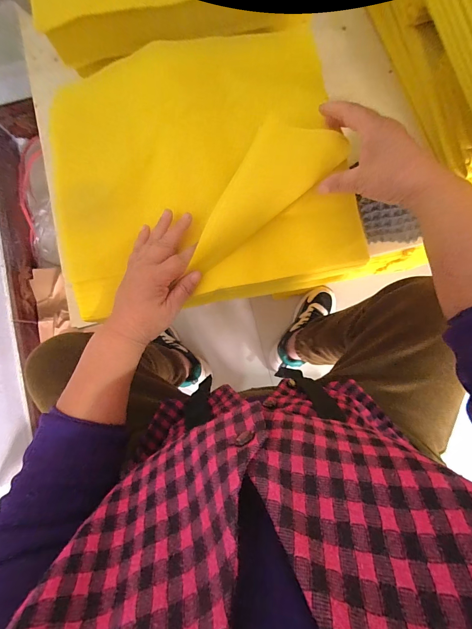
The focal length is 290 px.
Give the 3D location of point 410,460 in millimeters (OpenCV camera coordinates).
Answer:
(107, 90, 179)

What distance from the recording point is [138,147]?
368 mm

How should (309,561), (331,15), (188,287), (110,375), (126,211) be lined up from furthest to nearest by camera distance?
(331,15), (126,211), (188,287), (110,375), (309,561)

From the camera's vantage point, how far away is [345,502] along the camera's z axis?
164 millimetres

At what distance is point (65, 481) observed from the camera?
0.263 m

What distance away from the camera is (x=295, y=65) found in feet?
1.214

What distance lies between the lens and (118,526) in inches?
7.81

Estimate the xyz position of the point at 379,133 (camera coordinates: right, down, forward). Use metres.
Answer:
(0.137, -0.172, 0.277)

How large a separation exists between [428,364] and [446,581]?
30.4 cm

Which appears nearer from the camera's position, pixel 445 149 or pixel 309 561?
pixel 309 561

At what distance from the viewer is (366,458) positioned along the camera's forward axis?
0.611ft

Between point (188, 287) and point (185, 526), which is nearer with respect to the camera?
point (185, 526)

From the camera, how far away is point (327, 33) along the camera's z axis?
1.547 ft

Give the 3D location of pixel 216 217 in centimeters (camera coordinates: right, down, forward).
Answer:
(-2.1, -10.7, 32.1)

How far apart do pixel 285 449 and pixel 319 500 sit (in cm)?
3.5

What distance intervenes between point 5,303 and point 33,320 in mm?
83

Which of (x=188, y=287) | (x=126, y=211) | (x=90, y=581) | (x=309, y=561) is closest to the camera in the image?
(x=309, y=561)

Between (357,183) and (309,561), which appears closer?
(309,561)

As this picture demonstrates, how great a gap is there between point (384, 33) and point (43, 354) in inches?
27.43

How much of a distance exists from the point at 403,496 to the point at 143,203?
378mm

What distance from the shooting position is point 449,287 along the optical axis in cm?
26.7

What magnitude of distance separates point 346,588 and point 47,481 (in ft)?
0.838

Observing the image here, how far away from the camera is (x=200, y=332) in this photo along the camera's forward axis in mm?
858
